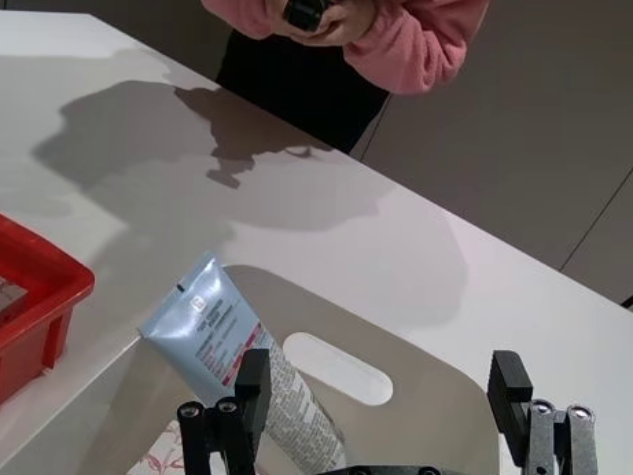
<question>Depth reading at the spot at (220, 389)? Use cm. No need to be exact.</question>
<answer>About 29 cm.</answer>
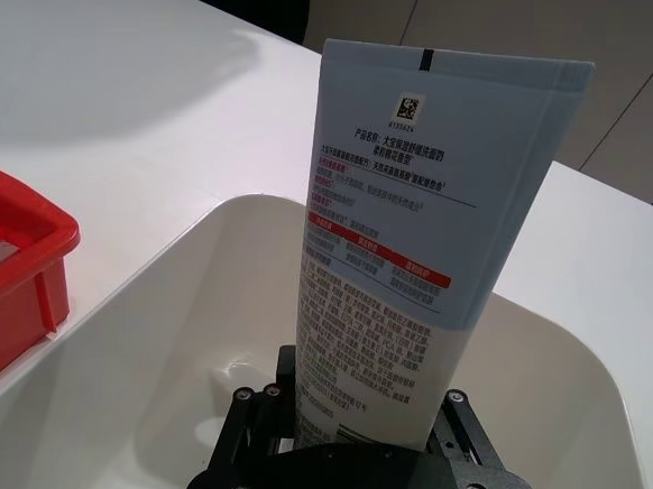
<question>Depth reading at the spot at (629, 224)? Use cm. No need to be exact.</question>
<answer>About 60 cm.</answer>
